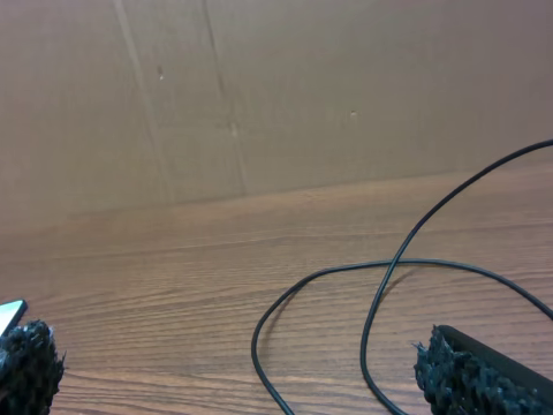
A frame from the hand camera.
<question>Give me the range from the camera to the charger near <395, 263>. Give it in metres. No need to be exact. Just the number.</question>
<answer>0.41</answer>
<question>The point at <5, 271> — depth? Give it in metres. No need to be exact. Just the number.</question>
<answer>0.56</answer>
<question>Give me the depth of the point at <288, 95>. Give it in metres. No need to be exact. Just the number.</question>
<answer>0.58</answer>
